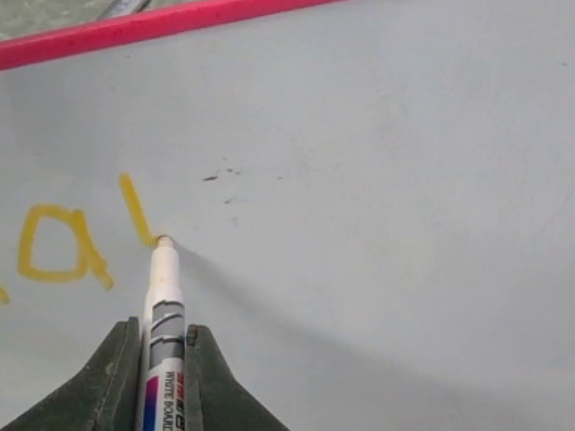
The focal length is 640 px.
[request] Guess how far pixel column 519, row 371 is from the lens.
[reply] The range from the camera to pixel column 519, row 371 is 25.8 cm.
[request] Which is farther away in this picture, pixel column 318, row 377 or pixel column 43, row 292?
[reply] Of pixel column 318, row 377 and pixel column 43, row 292, the camera is farther from pixel column 318, row 377.
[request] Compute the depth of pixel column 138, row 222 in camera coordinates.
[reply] From the lens, pixel column 138, row 222 is about 18.0 cm away.
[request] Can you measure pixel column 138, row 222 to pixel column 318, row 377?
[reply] Straight-line distance, pixel column 138, row 222 to pixel column 318, row 377: 9.2 cm.
